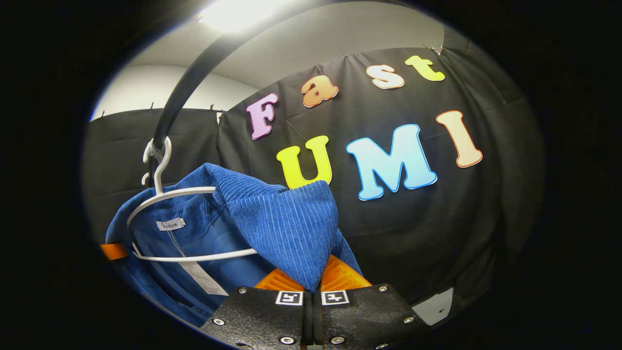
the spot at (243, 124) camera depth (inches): 42
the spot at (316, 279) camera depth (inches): 3
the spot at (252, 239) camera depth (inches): 4
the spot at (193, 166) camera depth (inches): 36
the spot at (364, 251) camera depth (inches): 25
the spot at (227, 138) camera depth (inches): 43
